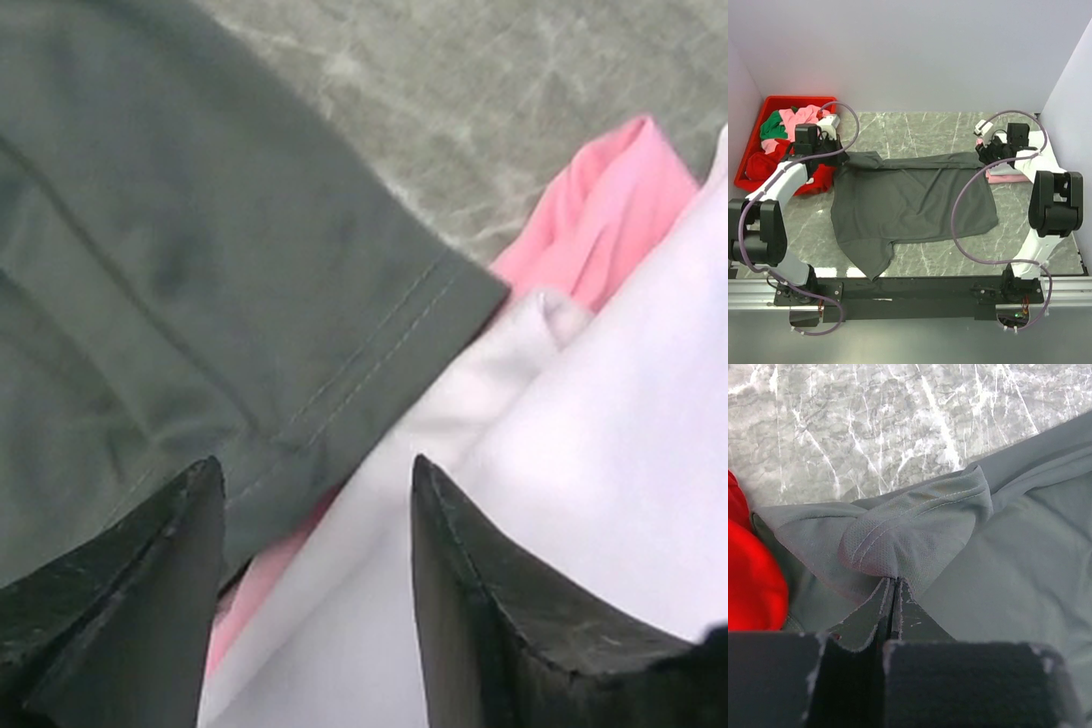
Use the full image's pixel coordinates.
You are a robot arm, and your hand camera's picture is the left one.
Of the two, the point at [181, 532] and the point at [569, 513], the farther is the point at [569, 513].
Along the camera's viewing axis, the folded white t-shirt seen at [714, 448] is 8 in out.
The point at [222, 147] sits 8 in from the camera.
Measured from the camera, the point at [250, 74] is 8 in away.
Straight-line distance, the point at [318, 125] to the folded white t-shirt seen at [714, 448]: 5 in.
